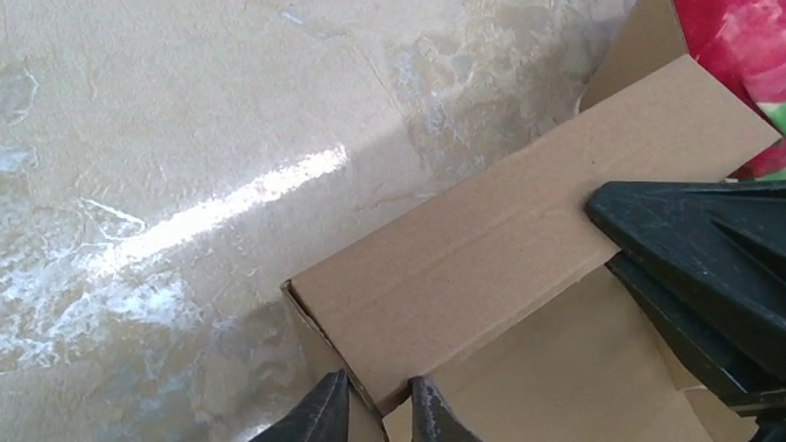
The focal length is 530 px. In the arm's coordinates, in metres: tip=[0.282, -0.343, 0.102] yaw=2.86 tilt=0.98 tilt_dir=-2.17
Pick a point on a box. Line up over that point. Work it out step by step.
Box: at (486, 293)
Where the gripper would land: (379, 386)
Error right in the image ≈ 0.032 m
Error up in the image ≈ 0.027 m
Image right, in the arm's axes = (cos(yaw), sin(yaw)) = (cos(2.86), sin(2.86)) = (-0.961, 0.278)
Image up, in the arm's axes = (-sin(yaw), cos(yaw)) = (-0.278, -0.961)
Move = error right · image right + error up · image up = 0.032 · (-0.961, 0.278) + 0.027 · (-0.278, -0.961) = (-0.038, -0.017) m
New position = tip + move = (0.282, -0.343) + (-0.038, -0.017) = (0.244, -0.360) m
Distance to move = √((-0.038)² + (-0.017)²) = 0.042 m
Lined up before the move (within 0.02 m)? 0.042 ≥ 0.02, so no
